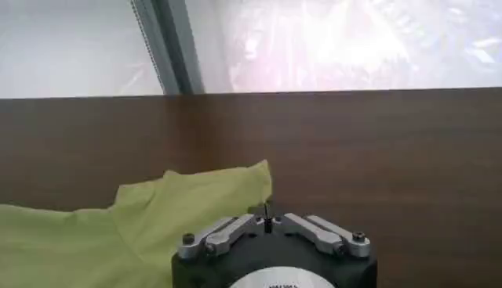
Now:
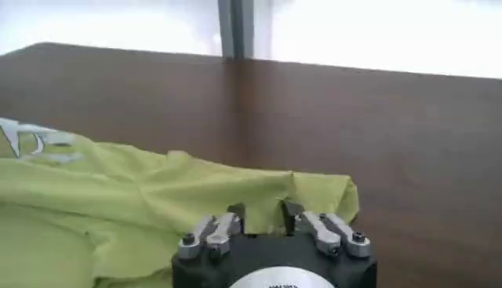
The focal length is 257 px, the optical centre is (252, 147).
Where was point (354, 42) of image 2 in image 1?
[327, 44]
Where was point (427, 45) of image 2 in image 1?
[422, 36]
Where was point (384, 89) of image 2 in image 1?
[388, 123]
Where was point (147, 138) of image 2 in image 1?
out of view
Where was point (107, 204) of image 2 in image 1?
out of view
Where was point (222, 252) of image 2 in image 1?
moved
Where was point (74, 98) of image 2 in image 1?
out of view
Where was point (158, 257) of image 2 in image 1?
out of view
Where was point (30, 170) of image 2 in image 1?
out of view
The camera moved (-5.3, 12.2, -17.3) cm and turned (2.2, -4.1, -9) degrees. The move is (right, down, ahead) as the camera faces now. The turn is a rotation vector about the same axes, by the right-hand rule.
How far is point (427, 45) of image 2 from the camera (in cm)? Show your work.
In image 1: (422, 36)
Lens distortion: small
Corrected for the turn = (422, 36) rotated by (-2.2, 4.1, 9) degrees = (463, 72)
Shift in x = 463 - 427 = 36 px
Pixels from centre = 463 - 252 = 211 px
Depth = (focal length × move right - pixels from centre × move ahead) / shift = (257 × (-5.3) - 211 × (-17.3)) / 36 = (-1362.1 - (-3650.3)) / 36 = 2288.2 / 36 = 63.6 cm
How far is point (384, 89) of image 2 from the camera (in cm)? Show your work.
In image 1: (388, 123)
Lens distortion: small
Corrected for the turn = (388, 123) rotated by (-2.2, 4.1, 9) degrees = (414, 156)
Shift in y = 156 - 89 = 67 px
Pixels from centre = 156 - 147 = 9 px
Depth = (focal length × move down - pixels from centre × move ahead) / shift = (257 × 12.2 - 9 × (-17.3)) / 67 = (3135.4 - (-155.7)) / 67 = 3291.1 / 67 = 49.1 cm
